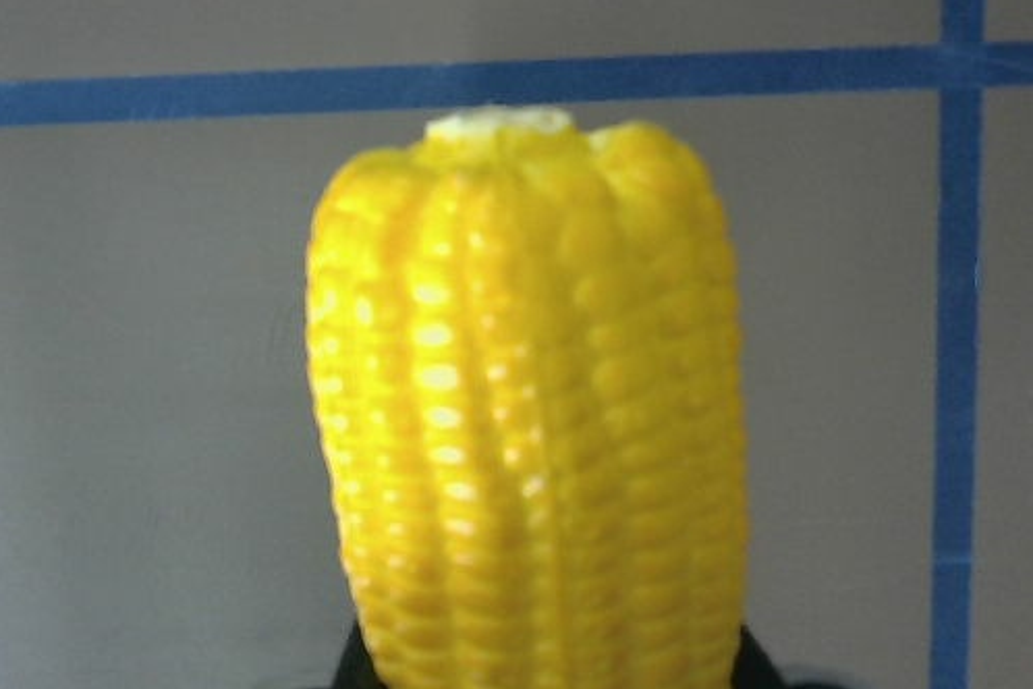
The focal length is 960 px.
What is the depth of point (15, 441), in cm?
22.1
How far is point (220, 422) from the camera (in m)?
0.221
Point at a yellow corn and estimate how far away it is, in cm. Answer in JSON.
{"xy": [527, 393], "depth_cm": 9.8}
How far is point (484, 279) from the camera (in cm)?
9.7
